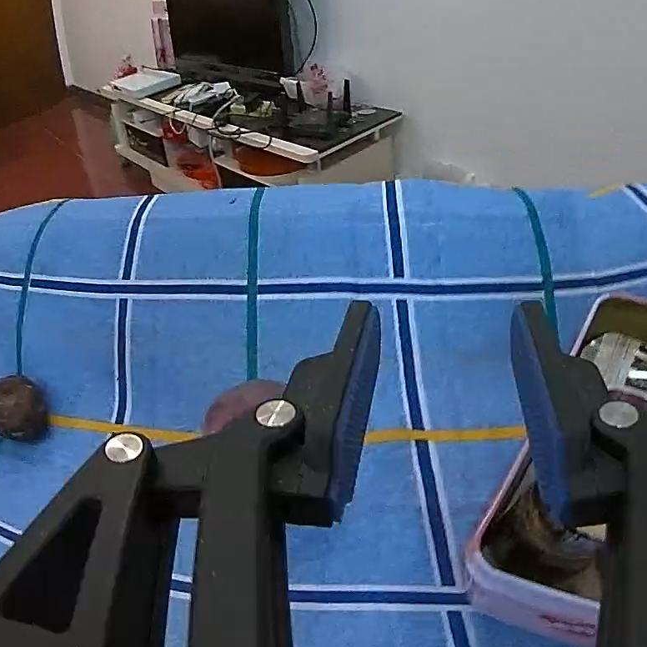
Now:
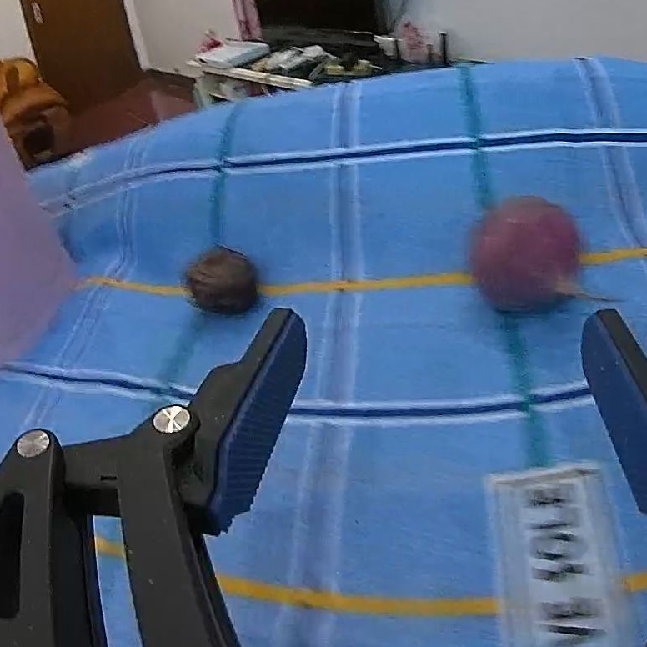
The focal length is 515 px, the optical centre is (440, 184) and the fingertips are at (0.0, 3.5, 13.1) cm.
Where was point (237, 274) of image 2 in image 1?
[26, 406]
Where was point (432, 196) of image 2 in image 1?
[201, 345]
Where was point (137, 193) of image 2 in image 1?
out of view
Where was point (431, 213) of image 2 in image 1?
[199, 363]
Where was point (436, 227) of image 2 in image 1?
[202, 379]
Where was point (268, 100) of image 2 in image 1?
[84, 202]
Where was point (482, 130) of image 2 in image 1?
[259, 274]
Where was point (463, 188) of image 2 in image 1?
[232, 339]
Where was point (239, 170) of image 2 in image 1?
[39, 289]
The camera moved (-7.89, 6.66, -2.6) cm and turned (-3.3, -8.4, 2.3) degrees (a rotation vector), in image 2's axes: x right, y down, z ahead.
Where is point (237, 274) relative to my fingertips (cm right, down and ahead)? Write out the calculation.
Match in image 1: (26, 406)
Lens distortion: too large to triangulate
Depth by eye: about 24.4 cm
Right of the camera: about -10.3 cm
Down from the camera: about 4.6 cm
Offset = (right, down, depth) - fingertips = (-10.3, 4.6, 24.4) - (0.0, 3.5, 13.1) = (-10.3, 1.1, 11.3) cm
Is that point where the fingertips would close? no
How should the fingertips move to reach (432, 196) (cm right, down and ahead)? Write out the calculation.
Match in image 1: (201, 345)
Lens distortion: too large to triangulate
Depth by eye: about 28.1 cm
Right of the camera = (x - centre x) * depth / focal length = (432 - 440) * 28.1 / 515 = -0.4 cm
Down from the camera = (y - centre y) * depth / focal length = (196 - 184) * 28.1 / 515 = 0.7 cm
Offset = (right, down, depth) - fingertips = (-0.4, 0.7, 28.1) - (0.0, 3.5, 13.1) = (-0.4, -2.8, 15.0) cm
Is that point where the fingertips would close? no
